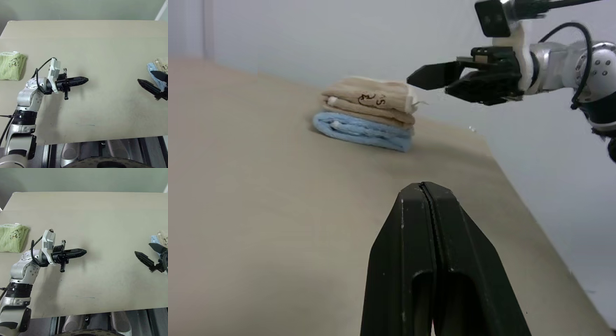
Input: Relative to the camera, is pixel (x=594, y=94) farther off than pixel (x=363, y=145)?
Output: no
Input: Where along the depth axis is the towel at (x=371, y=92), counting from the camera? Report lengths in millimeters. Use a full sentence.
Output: Relative to the camera, the towel at (x=371, y=92) sits at a depth of 411 millimeters.
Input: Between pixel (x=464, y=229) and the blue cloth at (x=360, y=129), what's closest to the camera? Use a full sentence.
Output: Of pixel (x=464, y=229) and the blue cloth at (x=360, y=129), the shallower in depth is pixel (x=464, y=229).
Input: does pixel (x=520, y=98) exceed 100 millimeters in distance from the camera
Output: yes
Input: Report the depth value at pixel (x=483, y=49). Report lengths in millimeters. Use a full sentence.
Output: From the lens, pixel (x=483, y=49) is about 307 millimeters away.
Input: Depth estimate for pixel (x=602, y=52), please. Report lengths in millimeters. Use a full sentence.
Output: In camera coordinates, pixel (x=602, y=52) has a depth of 297 millimeters.
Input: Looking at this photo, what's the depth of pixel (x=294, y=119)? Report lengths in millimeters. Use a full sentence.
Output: The photo places pixel (x=294, y=119) at a depth of 446 millimeters.
